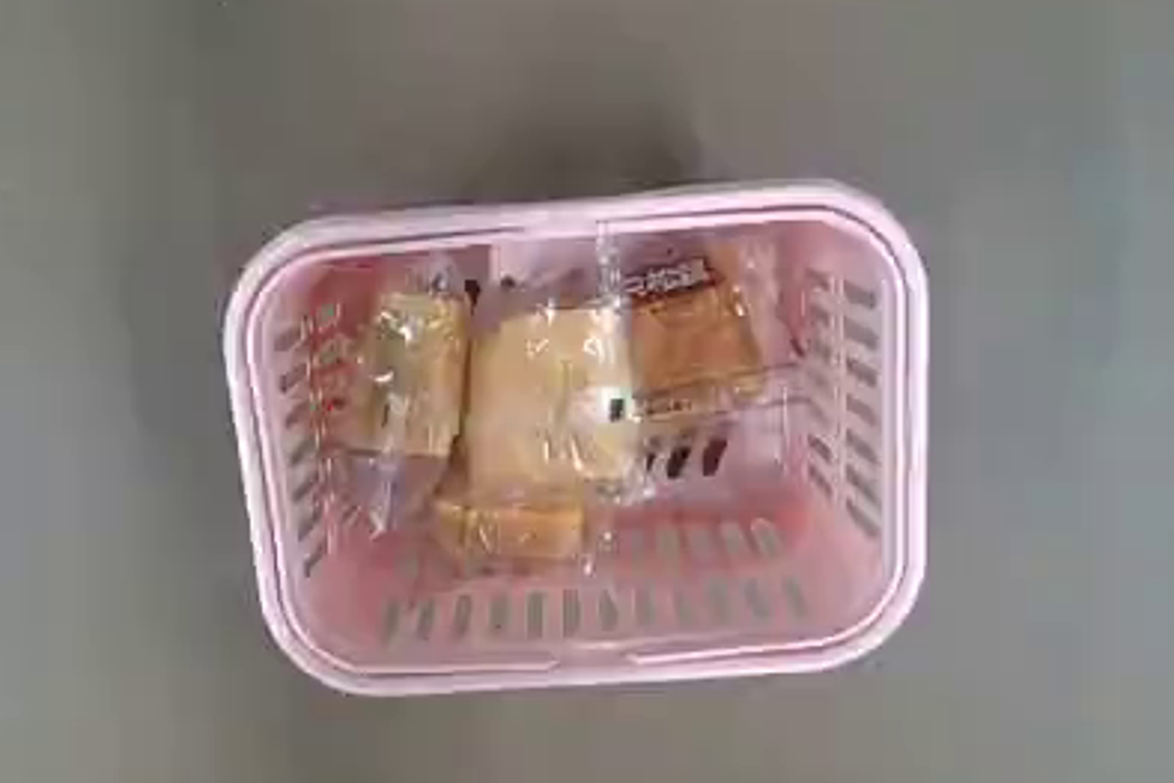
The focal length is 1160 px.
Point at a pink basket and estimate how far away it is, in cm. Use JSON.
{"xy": [776, 561], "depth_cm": 55.5}
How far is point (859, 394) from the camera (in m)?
0.488
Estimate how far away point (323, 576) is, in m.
0.535
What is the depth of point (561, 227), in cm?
43.2
